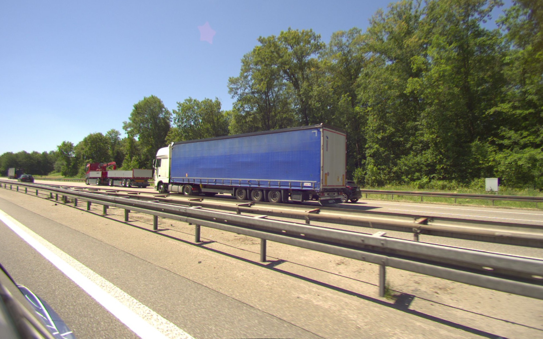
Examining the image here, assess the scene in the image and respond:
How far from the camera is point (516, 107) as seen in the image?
117ft

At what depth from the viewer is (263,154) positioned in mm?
15873

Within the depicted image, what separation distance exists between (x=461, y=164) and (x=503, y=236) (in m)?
32.3

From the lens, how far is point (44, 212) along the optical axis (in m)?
11.0

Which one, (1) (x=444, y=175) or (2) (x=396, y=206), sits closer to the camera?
(2) (x=396, y=206)

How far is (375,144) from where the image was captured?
13.4 metres

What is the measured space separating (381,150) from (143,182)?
1184 inches

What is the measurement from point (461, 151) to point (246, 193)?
28.2m

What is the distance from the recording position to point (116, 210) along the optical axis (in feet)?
38.4

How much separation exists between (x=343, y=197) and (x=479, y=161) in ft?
87.9

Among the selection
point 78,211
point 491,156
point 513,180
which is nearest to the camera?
point 78,211

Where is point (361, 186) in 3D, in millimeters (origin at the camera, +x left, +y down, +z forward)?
(-4034, 724, 12026)

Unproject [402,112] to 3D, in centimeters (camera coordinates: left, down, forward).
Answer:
(-1967, -797, 4104)

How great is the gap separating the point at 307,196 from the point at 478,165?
86.1 feet

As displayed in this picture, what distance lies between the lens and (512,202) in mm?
19196

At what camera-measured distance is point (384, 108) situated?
37246 millimetres

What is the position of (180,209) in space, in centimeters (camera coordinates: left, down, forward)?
(374, 171, 1213)

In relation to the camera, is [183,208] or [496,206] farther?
[496,206]

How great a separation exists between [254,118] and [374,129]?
44133 millimetres

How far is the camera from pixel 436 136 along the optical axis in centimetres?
3175

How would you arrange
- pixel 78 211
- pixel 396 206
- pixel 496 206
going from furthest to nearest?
pixel 496 206, pixel 396 206, pixel 78 211

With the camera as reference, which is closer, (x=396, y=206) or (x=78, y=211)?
(x=78, y=211)

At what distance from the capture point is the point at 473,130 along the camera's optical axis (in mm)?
38735
